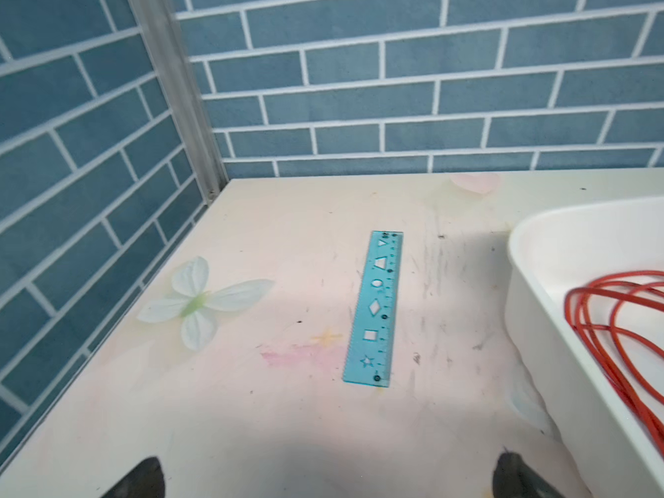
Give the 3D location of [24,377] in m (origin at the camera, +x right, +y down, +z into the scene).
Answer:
(-0.252, 0.098, 0.260)

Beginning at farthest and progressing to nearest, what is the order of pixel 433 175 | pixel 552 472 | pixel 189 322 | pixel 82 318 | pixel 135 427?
1. pixel 433 175
2. pixel 82 318
3. pixel 189 322
4. pixel 135 427
5. pixel 552 472

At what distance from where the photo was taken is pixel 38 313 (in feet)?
0.897

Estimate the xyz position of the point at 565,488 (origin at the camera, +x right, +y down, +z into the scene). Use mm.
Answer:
(115, 110, 157)

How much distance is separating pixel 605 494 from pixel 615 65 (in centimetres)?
39.5

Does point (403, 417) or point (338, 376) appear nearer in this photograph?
point (403, 417)

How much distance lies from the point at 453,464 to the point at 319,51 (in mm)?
407

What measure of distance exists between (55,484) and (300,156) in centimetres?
41.1

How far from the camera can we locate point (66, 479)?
7.33 inches

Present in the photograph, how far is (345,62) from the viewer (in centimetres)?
40.9

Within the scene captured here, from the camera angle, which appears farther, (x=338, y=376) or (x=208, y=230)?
(x=208, y=230)

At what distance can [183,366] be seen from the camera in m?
0.241

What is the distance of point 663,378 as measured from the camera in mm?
192

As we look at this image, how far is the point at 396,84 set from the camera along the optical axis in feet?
1.353

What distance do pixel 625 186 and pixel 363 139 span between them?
0.288m

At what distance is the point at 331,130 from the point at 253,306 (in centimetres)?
27.1

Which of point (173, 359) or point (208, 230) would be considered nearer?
point (173, 359)

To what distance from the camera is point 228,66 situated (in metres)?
0.436

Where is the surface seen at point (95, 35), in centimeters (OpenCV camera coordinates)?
(-23.1, -19.4, 33.9)

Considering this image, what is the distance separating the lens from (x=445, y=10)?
14.37 inches

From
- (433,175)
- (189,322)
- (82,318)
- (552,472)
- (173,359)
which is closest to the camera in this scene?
(552,472)

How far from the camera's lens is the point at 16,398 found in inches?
9.99

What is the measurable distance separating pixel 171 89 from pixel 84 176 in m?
0.168
